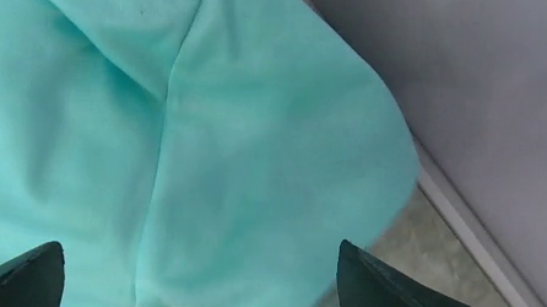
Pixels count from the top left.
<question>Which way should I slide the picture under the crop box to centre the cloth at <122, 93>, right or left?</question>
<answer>right</answer>
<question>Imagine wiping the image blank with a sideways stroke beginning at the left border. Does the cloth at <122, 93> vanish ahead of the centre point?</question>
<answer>yes</answer>
